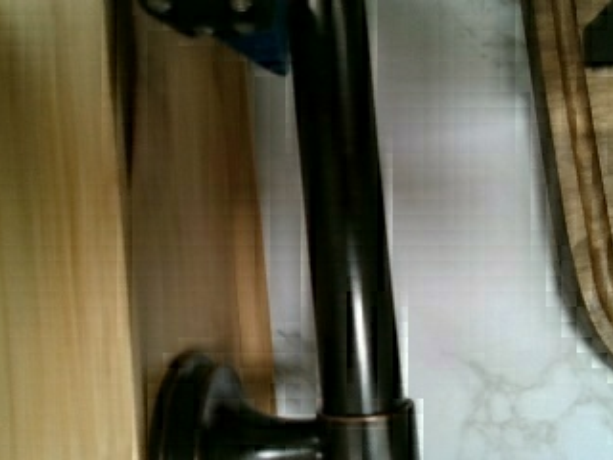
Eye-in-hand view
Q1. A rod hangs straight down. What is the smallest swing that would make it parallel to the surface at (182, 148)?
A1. 1°.

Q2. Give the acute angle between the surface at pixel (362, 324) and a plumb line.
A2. 77°.

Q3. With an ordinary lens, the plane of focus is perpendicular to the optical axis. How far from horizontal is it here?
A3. 10°.

